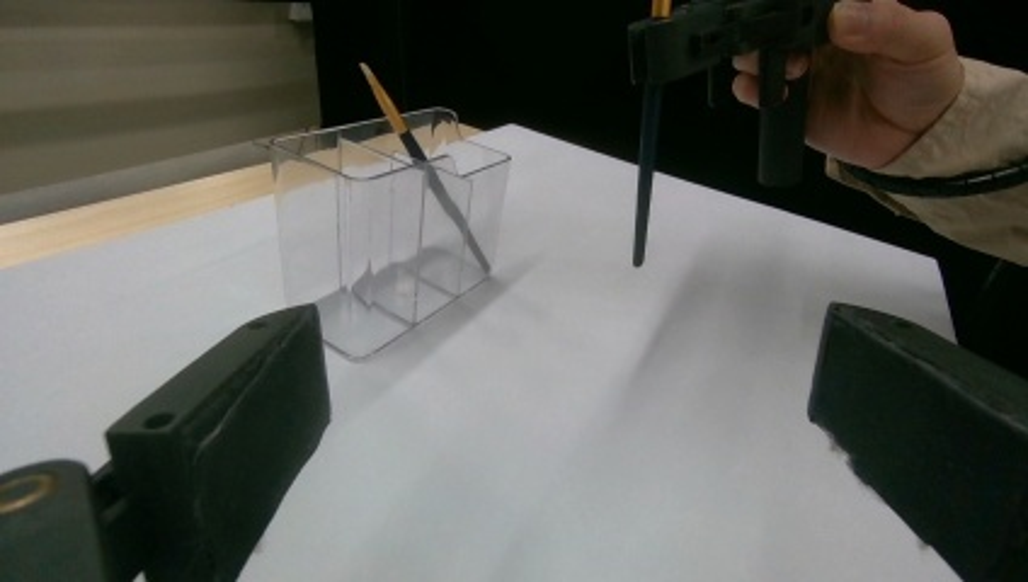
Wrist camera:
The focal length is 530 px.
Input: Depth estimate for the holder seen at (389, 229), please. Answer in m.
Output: 0.245
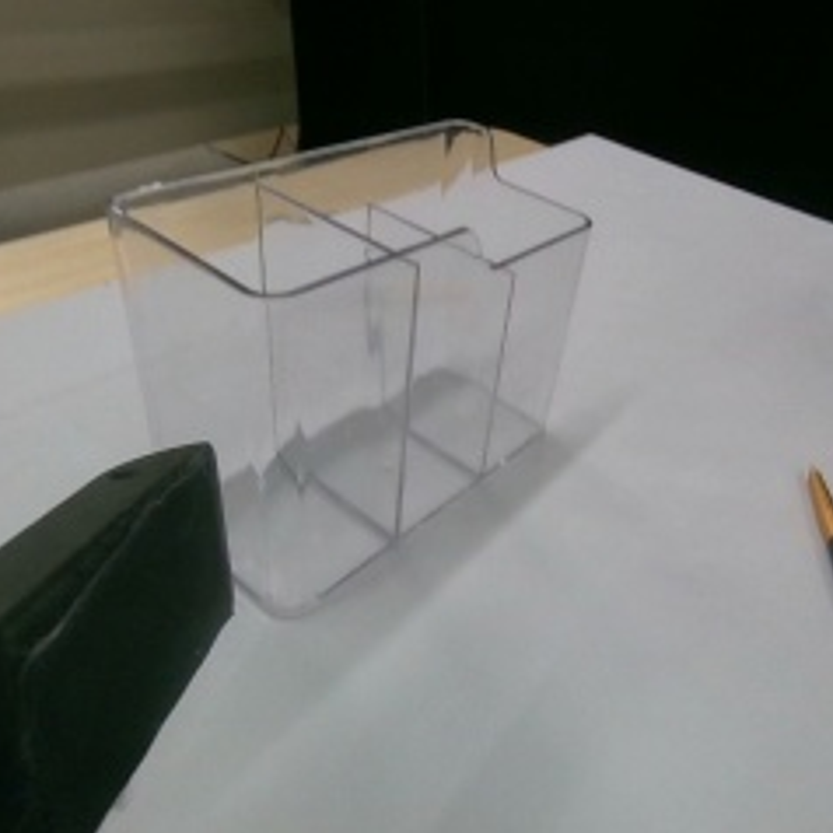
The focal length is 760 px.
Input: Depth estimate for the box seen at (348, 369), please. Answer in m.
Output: 0.175
